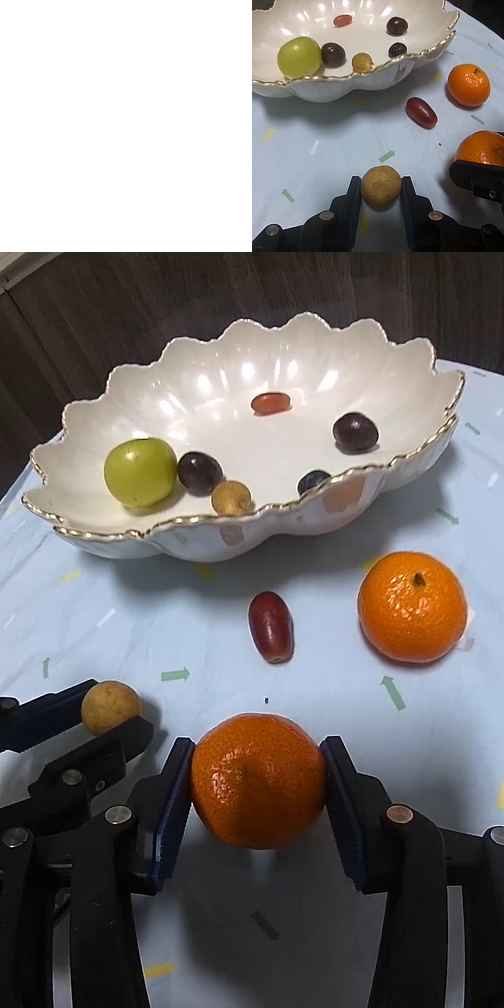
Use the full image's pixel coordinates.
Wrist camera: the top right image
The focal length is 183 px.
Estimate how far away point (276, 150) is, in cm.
14.9
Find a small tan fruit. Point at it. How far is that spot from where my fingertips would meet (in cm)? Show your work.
Where the fingertips would meet: at (380, 183), depth: about 13.1 cm
Small tan fruit: at (380, 188), depth: about 10.4 cm
Ahead = object depth - fingertip depth = 10.4 - 13.1 = -2.7 cm
Right of the fingertips: about 0.0 cm
Down from the fingertips: about -0.4 cm
Straight-line distance = sqrt(ahead^2 + right^2 + down^2) = sqrt((-2.7)^2 + 0.0^2 + (-0.4)^2) = 2.7 cm
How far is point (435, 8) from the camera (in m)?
0.20
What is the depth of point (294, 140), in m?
0.15
